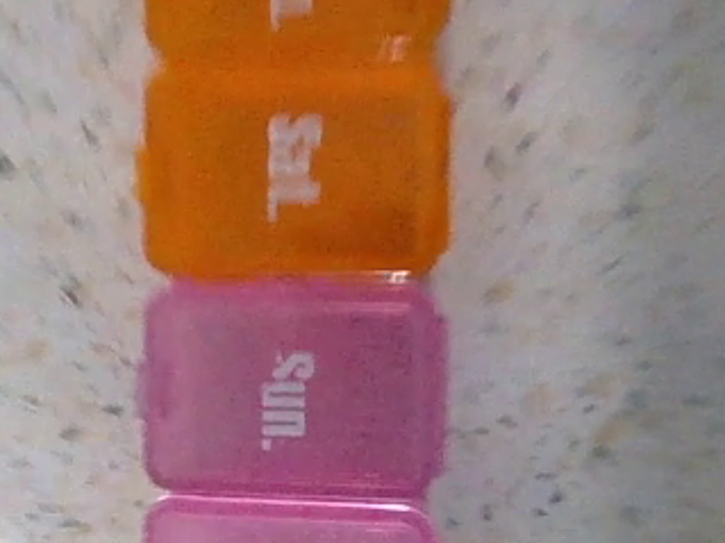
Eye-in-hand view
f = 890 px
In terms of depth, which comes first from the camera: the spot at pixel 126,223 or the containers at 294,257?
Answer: the containers at 294,257
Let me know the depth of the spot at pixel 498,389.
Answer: ~136 mm
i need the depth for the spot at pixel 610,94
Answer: ~137 mm
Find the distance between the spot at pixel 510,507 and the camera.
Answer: ~136 mm
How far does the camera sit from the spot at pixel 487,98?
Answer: ~138 mm
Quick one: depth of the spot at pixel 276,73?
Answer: ~116 mm
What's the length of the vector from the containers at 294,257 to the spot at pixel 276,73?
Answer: ~24 mm
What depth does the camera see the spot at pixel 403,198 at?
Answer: ~115 mm
